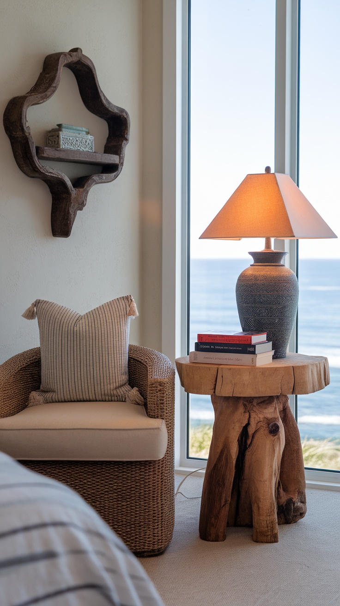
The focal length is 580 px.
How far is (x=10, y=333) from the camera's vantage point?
245 cm

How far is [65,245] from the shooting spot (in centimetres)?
271

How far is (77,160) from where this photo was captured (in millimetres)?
2580

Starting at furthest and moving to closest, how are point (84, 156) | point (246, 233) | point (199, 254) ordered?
point (199, 254), point (84, 156), point (246, 233)

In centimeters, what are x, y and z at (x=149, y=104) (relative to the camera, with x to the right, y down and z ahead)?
(-11, -106, 312)

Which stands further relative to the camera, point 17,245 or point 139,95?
point 139,95

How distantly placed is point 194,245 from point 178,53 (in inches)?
39.0

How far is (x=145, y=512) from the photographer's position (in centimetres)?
204

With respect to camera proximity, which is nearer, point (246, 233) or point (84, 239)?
point (246, 233)

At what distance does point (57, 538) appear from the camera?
0.78m

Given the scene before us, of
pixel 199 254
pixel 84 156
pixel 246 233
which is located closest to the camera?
pixel 246 233

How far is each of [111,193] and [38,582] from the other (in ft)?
7.89

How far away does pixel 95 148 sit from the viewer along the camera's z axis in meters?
2.87

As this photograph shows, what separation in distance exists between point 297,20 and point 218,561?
2.44 metres

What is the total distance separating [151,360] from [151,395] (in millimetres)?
250

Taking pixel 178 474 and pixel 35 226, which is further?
pixel 178 474

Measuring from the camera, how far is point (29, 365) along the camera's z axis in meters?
2.28

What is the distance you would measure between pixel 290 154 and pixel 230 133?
0.34 meters

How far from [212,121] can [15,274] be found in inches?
52.5

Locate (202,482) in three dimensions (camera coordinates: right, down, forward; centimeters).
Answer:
(16, 89, 289)

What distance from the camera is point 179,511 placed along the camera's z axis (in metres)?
2.50

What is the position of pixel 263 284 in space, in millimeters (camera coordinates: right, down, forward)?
(358, -70, 2248)

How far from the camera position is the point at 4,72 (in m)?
2.36
